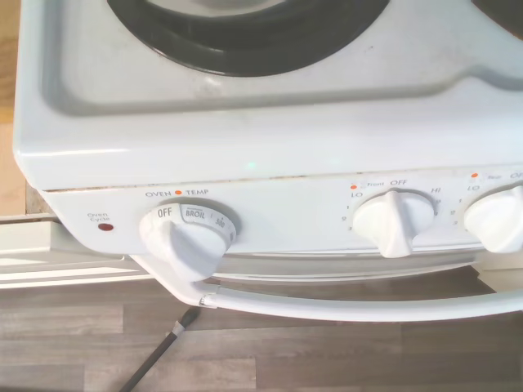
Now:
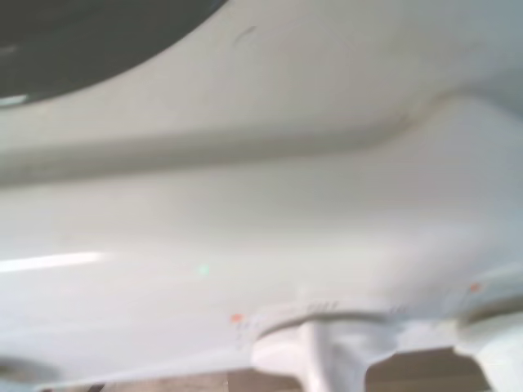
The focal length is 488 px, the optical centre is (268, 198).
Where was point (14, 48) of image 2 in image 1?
[267, 51]
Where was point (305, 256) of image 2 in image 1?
[397, 143]
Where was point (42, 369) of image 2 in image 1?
[238, 226]
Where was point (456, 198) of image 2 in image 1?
[465, 117]
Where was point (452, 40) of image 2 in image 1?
[464, 53]
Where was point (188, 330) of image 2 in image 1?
[327, 195]
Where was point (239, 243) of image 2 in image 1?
[369, 135]
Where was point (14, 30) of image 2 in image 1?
[267, 43]
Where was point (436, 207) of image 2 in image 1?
[456, 121]
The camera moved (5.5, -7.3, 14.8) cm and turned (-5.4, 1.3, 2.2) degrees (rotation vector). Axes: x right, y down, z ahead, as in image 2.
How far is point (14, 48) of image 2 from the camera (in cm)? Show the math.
In image 1: (267, 51)
Lens distortion: small
With the camera's turn undone = (267, 51) rotated by (5.4, -1.3, -2.2) degrees = (249, 0)
Parallax in x = 249 - 14 = 235 px
Pixels from centre = 249 - 268 = -19 px
Depth = (focal length * move right - pixels from centre * move ahead) / parallax = (488 * 5.5 - (-19) * 14.8) / 235 = (2684 - (-281.2)) / 235 = 2965.2 / 235 = 12.6 cm
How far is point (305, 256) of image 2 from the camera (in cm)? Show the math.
In image 1: (397, 143)
Lens distortion: small
With the camera's turn undone = (397, 143) rotated by (5.4, -1.3, -2.2) degrees = (384, 91)
Parallax in y = 91 - 256 = -165 px
Pixels from centre = 91 - 198 = -107 px
Depth = (focal length * move down - pixels from centre * move ahead) / parallax = (488 * (-7.3) - (-107) * 14.8) / (-165) = (-3562.4 - (-1583.6)) / (-165) = -1978.8 / (-165) = 12.0 cm
